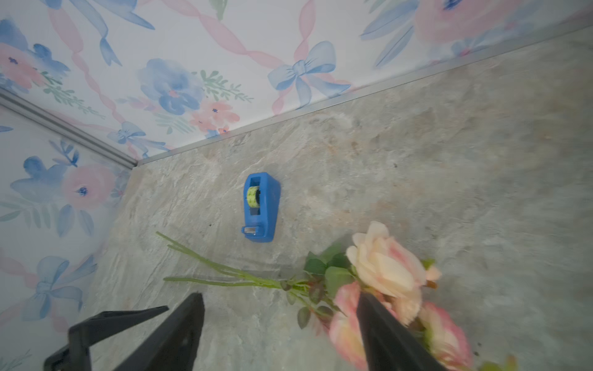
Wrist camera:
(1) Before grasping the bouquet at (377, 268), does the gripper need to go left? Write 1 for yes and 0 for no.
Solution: 0
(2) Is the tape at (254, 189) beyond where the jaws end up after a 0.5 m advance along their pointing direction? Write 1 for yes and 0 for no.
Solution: 0
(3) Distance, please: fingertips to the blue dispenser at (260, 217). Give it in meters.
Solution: 0.290
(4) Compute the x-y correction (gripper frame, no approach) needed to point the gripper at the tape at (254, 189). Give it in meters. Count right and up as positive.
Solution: -0.057, -0.087
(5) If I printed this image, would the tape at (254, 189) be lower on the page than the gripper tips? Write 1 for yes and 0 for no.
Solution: 0
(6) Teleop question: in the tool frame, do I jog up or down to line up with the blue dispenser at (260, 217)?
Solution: down
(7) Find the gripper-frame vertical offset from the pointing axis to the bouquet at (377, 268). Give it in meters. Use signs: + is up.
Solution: -0.081
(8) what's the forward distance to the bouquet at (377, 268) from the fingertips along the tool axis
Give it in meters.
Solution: 0.096
